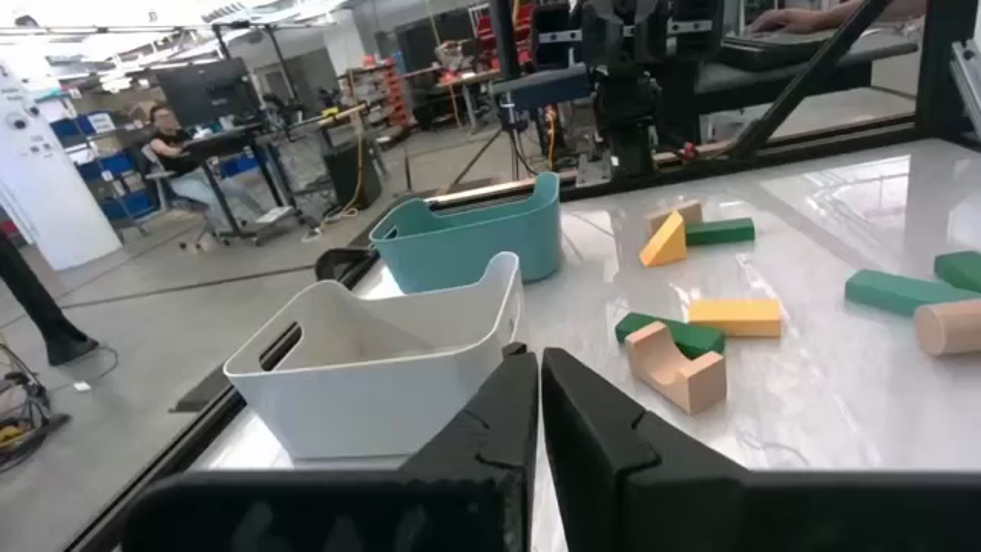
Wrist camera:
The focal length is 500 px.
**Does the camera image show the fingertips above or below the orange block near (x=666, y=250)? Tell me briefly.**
In the camera image, the fingertips are below the orange block near (x=666, y=250).

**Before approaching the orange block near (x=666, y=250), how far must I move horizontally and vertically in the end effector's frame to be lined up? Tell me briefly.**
Move 147 millimetres right and 76 millimetres down.

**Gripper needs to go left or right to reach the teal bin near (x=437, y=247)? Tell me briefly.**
From what I can see, left.

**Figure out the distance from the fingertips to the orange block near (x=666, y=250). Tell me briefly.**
It measures 383 millimetres.

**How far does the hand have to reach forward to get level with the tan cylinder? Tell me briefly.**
165 millimetres forward.

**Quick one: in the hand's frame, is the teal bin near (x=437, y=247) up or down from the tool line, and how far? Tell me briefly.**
Move the gripper 95 millimetres down.

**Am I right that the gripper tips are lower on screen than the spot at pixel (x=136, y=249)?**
Yes.

